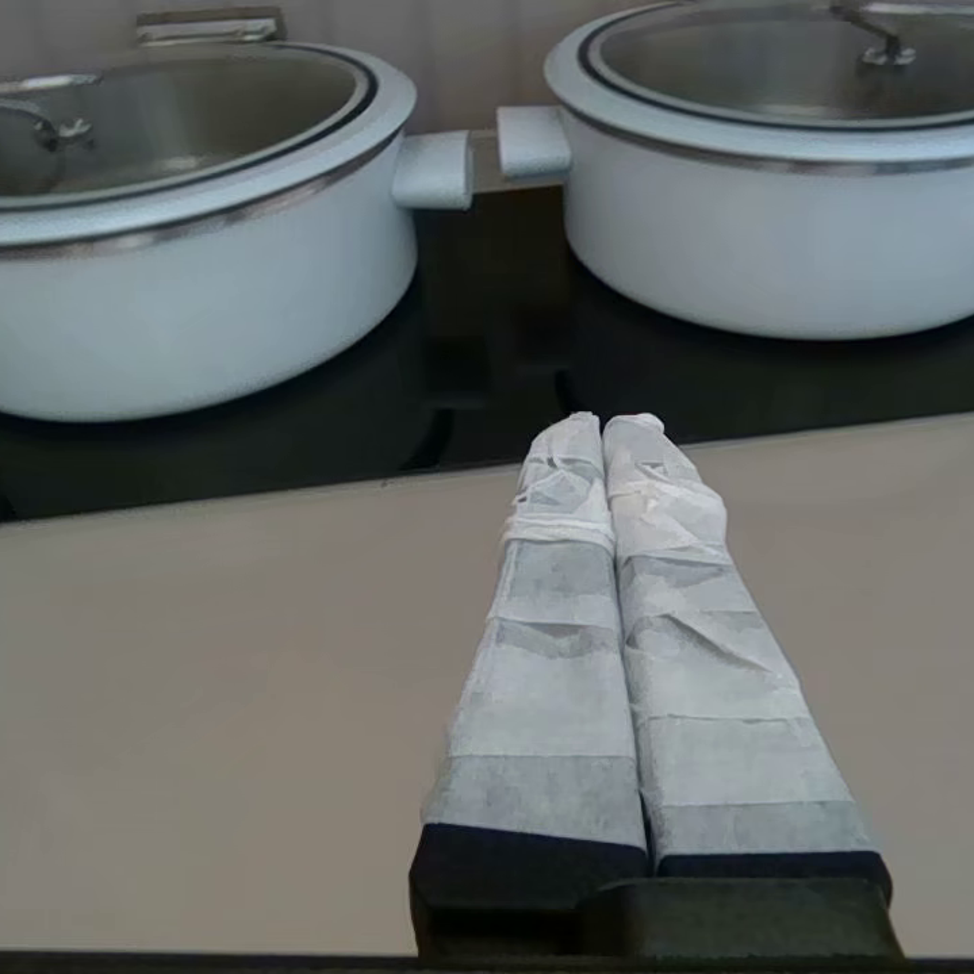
Can you tell whether the handle at (535, 153) is broader than 1 in? (yes/no) -> yes
What's the camera's distance to the pot at (126, 225)? -> The depth is 17 in.
